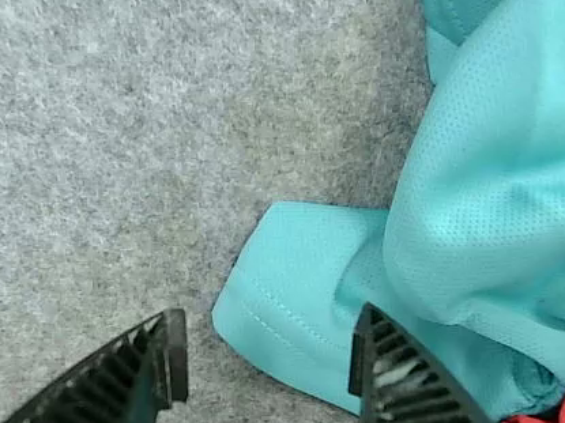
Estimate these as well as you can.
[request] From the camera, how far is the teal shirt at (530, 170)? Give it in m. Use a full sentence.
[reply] The camera sees the teal shirt at (530, 170) at a depth of 0.152 m.
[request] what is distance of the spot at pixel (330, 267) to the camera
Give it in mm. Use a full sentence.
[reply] Looking through the camera, the spot at pixel (330, 267) is about 164 mm away.
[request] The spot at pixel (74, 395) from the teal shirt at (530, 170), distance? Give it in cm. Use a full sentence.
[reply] Going straight from the spot at pixel (74, 395) to the teal shirt at (530, 170) covers 11.3 cm.
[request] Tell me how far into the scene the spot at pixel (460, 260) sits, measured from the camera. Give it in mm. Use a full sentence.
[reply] The range from the camera to the spot at pixel (460, 260) is 152 mm.
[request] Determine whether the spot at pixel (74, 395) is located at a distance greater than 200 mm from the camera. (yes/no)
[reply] No
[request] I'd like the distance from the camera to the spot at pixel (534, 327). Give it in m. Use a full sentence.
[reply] The spot at pixel (534, 327) appears at a camera distance of 0.172 m.
